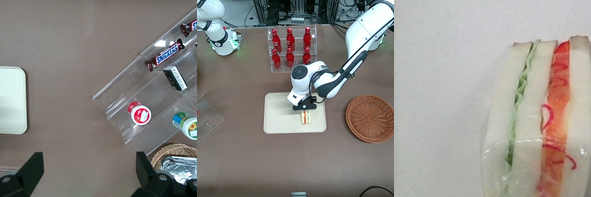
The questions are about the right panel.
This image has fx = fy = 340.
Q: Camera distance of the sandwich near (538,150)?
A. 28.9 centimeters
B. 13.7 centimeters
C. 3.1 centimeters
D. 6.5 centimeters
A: B
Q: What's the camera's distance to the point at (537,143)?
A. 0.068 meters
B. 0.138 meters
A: B
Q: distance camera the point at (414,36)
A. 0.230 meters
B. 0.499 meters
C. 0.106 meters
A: A
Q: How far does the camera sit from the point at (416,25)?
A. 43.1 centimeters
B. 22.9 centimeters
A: B
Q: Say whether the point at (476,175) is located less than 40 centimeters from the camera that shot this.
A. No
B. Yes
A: B
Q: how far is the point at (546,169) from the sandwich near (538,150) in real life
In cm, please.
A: 0.9 centimeters
